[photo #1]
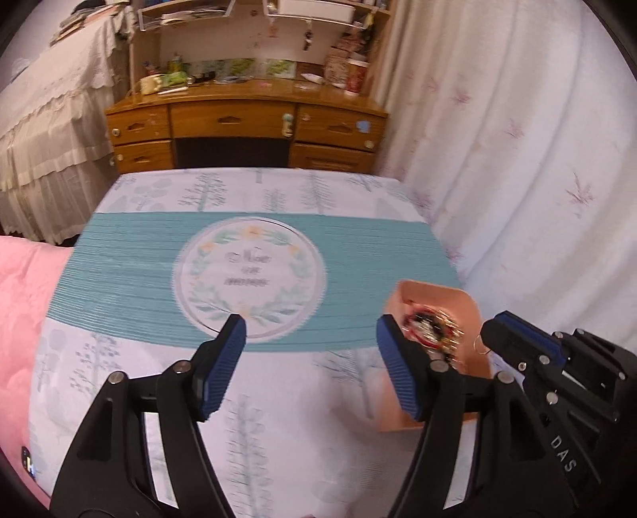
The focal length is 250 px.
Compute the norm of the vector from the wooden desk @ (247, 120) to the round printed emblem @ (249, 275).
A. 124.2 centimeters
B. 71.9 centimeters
B
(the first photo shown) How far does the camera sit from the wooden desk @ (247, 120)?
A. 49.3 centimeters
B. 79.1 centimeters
B
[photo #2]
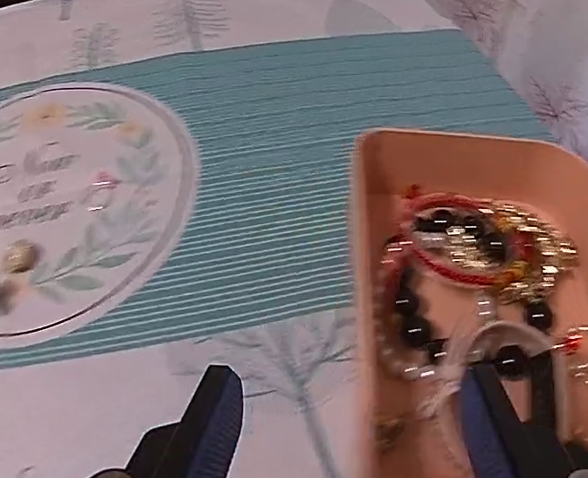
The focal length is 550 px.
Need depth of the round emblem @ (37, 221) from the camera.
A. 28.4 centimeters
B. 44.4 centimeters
A
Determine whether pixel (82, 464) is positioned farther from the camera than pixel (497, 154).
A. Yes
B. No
B
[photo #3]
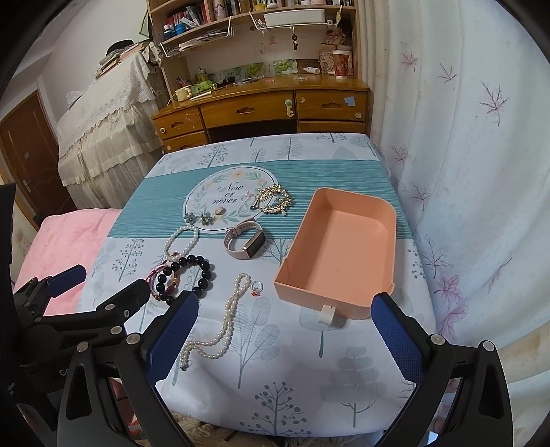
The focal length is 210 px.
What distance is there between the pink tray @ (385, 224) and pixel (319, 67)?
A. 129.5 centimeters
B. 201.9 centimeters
A
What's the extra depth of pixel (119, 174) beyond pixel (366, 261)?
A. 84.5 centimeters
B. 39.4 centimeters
A
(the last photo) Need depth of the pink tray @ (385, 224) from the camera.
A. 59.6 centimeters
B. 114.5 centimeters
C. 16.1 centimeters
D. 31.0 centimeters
D
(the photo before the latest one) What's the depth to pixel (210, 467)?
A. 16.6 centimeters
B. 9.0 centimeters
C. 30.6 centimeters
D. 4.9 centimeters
B
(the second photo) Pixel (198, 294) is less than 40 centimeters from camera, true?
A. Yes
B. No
A
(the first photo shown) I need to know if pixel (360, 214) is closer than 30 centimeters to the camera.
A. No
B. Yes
A
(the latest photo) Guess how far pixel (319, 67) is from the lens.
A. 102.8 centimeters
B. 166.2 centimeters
A
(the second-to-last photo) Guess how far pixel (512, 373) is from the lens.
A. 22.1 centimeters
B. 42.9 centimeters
A
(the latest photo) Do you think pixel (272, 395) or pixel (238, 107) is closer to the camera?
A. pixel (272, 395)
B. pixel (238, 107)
A
